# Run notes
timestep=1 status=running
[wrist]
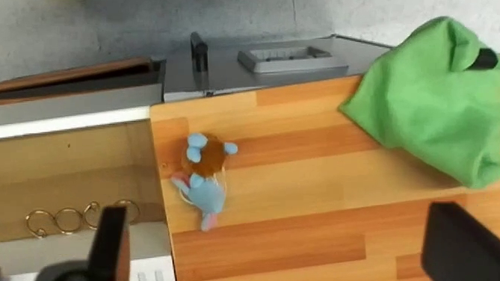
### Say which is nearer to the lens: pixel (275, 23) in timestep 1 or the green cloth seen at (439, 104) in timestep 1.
The green cloth seen at (439, 104) in timestep 1.

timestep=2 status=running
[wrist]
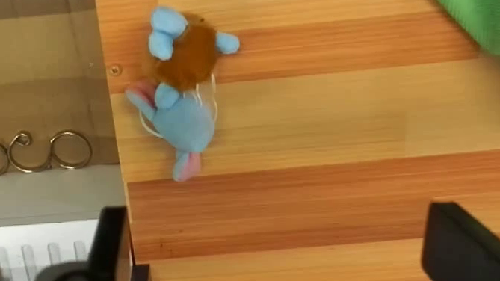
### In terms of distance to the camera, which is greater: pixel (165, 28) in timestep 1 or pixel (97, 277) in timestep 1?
Pixel (165, 28) in timestep 1 lies farther out.

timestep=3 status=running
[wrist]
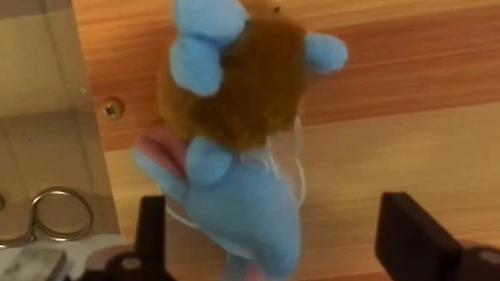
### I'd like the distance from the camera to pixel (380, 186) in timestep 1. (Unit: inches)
Somewhere near 22.3 inches.

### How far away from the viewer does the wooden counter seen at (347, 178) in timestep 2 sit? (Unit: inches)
Roughly 14.2 inches.

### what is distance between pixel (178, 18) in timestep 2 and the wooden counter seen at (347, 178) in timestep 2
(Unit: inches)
Around 5.8 inches.

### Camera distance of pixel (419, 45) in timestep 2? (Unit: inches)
13.2 inches, roughly.

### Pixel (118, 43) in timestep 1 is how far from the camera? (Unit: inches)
That's 43.9 inches.

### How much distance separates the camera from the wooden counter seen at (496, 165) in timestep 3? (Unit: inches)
It's about 7.7 inches away.

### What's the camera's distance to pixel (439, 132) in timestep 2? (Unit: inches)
Looks like 13.9 inches.

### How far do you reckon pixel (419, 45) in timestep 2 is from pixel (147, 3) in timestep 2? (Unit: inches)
roughly 6.3 inches

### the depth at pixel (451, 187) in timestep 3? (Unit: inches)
Roughly 7.8 inches from the viewpoint.

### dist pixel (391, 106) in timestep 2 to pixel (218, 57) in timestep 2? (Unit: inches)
4.3 inches

